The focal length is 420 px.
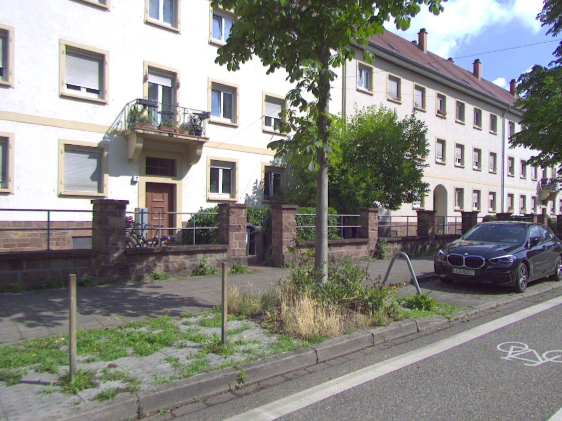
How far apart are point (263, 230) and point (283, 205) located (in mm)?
1164

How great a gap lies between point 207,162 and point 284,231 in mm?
6603

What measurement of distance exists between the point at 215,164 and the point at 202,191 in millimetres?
1270

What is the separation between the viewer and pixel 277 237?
36.8ft

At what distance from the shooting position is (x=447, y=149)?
28.7m

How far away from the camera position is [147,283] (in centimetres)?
821

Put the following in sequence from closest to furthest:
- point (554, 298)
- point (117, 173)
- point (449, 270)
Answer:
point (554, 298) < point (449, 270) < point (117, 173)

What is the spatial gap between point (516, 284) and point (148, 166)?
13971mm

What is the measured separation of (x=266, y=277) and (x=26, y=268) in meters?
4.61

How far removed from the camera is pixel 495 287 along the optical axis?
932 cm

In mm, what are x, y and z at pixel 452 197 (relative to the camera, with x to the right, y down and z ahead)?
(11700, -848, 29131)

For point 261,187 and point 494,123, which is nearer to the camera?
point 261,187

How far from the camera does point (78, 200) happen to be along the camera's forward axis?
44.0 ft

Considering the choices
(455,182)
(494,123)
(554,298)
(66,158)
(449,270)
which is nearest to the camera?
(554,298)

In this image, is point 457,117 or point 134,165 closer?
point 134,165

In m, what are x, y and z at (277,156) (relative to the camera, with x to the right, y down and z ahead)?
(-0.06, -0.79, 6.50)

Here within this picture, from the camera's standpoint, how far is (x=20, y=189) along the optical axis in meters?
12.4

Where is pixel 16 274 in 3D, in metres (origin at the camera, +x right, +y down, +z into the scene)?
(-4.46, 1.03, 7.07)

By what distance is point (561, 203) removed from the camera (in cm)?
4406

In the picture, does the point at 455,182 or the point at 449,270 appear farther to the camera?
the point at 455,182

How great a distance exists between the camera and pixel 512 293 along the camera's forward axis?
867 cm

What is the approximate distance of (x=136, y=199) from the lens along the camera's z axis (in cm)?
1463

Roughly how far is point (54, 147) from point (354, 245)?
9.63m
